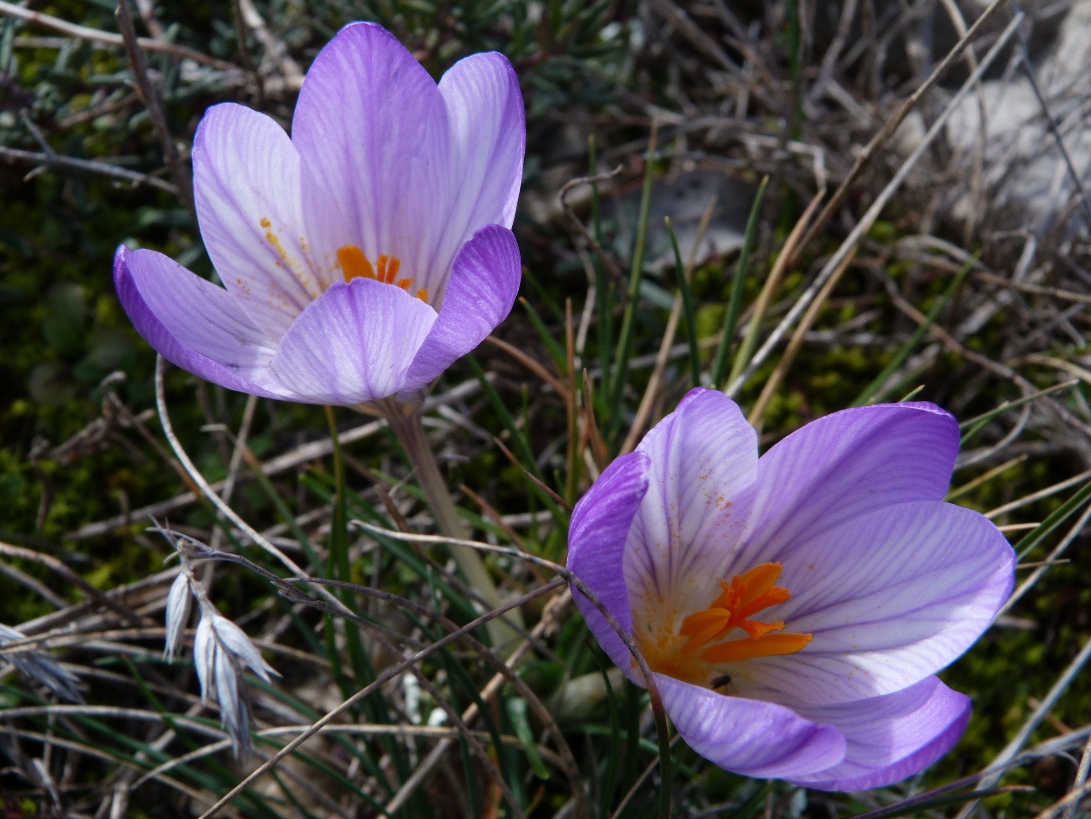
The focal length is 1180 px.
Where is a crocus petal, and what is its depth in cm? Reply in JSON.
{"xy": [884, 602], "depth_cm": 13.6}
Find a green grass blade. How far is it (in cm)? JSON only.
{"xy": [632, 295], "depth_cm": 18.3}
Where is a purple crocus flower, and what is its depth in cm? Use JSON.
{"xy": [794, 585], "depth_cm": 14.3}
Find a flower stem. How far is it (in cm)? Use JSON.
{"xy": [453, 524], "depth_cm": 15.3}
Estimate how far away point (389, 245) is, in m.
0.152
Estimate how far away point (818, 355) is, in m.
0.231
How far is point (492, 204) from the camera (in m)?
0.139
